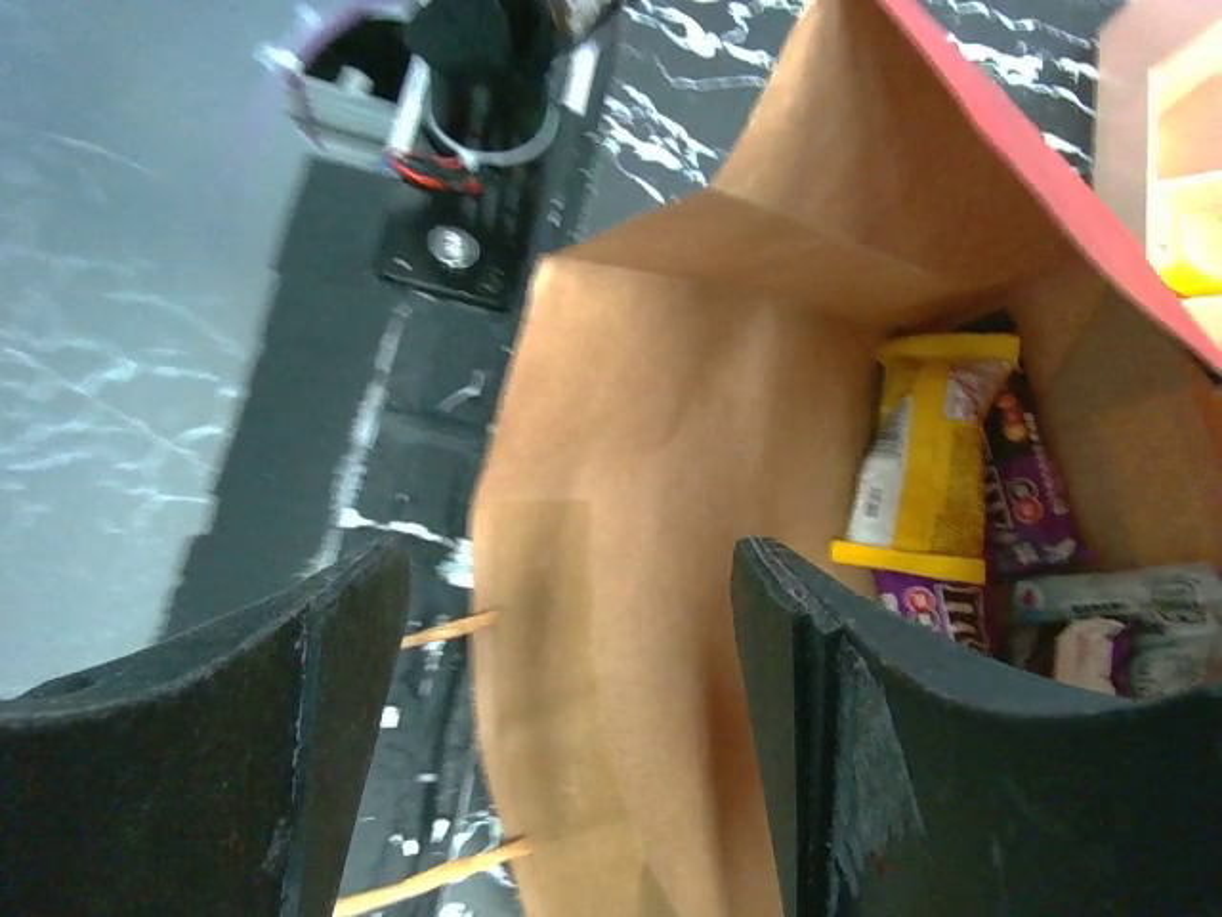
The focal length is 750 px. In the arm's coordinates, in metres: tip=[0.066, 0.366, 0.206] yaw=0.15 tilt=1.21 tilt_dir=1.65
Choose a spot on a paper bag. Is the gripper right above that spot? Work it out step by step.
Paper bag: at (690, 402)
Spot straight below the gripper: (515, 620)
Error right in the picture ≈ 0.066 m
Error up in the picture ≈ 0.087 m
Picture right, in the arm's axes = (cos(yaw), sin(yaw)) = (cos(0.15), sin(0.15)) = (0.989, 0.149)
Picture up, in the arm's axes = (-sin(yaw), cos(yaw)) = (-0.149, 0.989)
Move = error right × picture right + error up × picture up = 0.066 × (0.989, 0.149) + 0.087 × (-0.149, 0.989) = (0.052, 0.096) m
Goal = tip + move = (0.066, 0.366) + (0.052, 0.096) = (0.118, 0.462) m
Length of the move = √(0.052² + 0.096²) = 0.109 m
Lined up (within 0.02 m)? 0.109 ≥ 0.02, so no
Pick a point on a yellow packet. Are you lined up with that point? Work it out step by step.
Yellow packet: at (919, 505)
Spot straight below the gripper: (515, 620)
Error right in the picture ≈ 0.185 m
Error up in the picture ≈ 0.060 m
Picture right, in the arm's axes = (cos(yaw), sin(yaw)) = (cos(0.15), sin(0.15)) = (0.989, 0.149)
Picture up, in the arm's axes = (-sin(yaw), cos(yaw)) = (-0.149, 0.989)
Move = error right × picture right + error up × picture up = 0.185 × (0.989, 0.149) + 0.060 × (-0.149, 0.989) = (0.174, 0.087) m
Goal = tip + move = (0.066, 0.366) + (0.174, 0.087) = (0.240, 0.453) m
Length of the move = √(0.174² + 0.087²) = 0.195 m
Lined up (within 0.02 m)? 0.195 ≥ 0.02, so no
